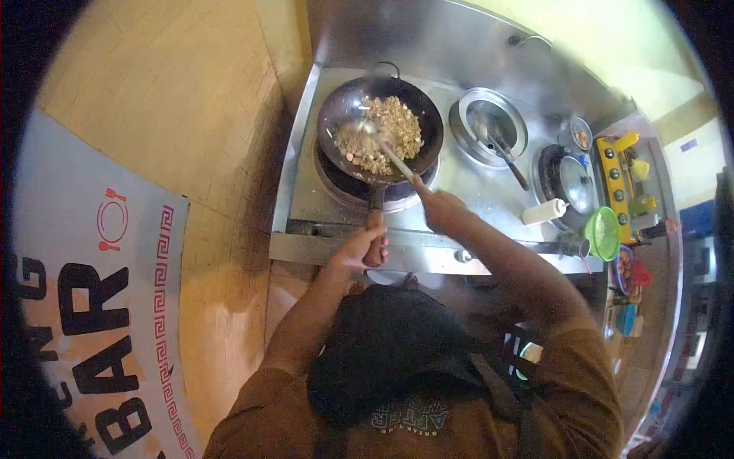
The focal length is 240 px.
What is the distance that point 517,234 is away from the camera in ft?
2.43

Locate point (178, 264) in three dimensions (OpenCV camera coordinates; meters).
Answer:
(-0.526, 0.103, 0.469)

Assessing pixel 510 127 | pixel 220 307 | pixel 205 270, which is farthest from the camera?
pixel 510 127

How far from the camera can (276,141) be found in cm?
107.9

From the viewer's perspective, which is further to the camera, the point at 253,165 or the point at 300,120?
the point at 253,165

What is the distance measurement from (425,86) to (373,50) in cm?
28.1

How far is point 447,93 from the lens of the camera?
761mm

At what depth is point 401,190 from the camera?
2.125ft

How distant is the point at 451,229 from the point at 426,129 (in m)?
0.39

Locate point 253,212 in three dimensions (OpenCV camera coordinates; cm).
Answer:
(-52.4, -6.3, 94.1)

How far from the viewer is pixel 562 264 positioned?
63.9 cm

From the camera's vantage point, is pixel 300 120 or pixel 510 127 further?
pixel 510 127

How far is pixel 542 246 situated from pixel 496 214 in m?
0.26

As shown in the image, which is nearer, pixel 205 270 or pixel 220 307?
pixel 205 270

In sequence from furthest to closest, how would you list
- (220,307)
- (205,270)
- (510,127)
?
(510,127) > (220,307) > (205,270)

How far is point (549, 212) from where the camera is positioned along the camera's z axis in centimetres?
56.8

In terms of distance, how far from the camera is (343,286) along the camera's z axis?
474 mm

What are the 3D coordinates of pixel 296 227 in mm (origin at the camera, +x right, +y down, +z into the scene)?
(-222, 3, 663)

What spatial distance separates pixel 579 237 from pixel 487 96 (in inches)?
25.78

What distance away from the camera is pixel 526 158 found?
30.55 inches

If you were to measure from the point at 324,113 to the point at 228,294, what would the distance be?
28.36 inches

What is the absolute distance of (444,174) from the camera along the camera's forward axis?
75.5 centimetres

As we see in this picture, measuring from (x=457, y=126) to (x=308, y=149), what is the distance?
1.717 feet
